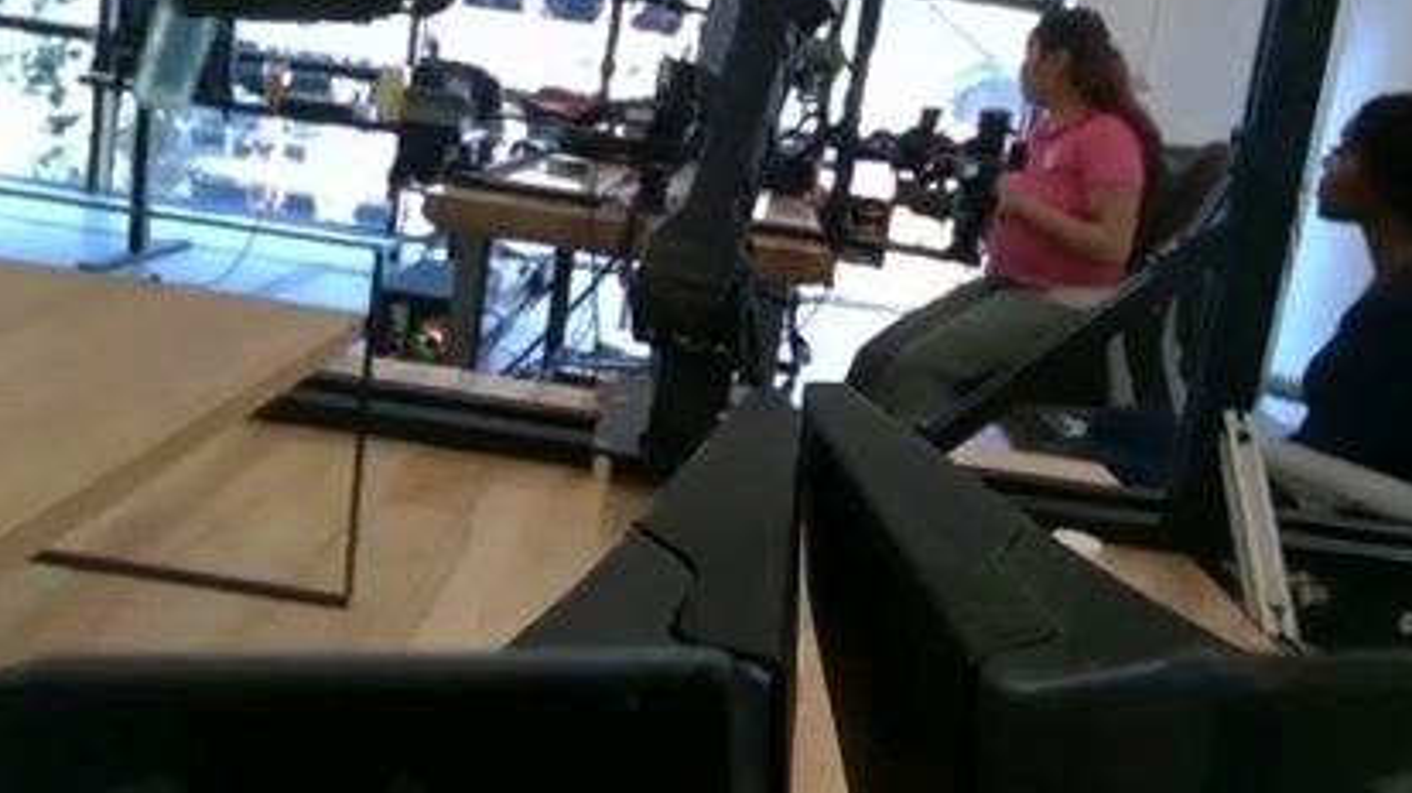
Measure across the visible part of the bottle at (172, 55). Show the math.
Real span ≈ 4.2 cm
Edge pixels: (151, 107), (187, 19)
Span in the image = sqrt((187 - 151)^2 + (107 - 19)^2) = 95 px
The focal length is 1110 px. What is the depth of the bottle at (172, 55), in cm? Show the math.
Depth = focal length * real span / span in the image = 1110 * 4.2 / 95 = 49.1 cm
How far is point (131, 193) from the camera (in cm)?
407.1
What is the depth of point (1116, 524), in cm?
79.2
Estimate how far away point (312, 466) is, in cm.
71.0
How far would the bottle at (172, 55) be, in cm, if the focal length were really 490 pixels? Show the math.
Depth = focal length * real span / span in the image = 490 * 4.2 / 95 = 21.7 cm
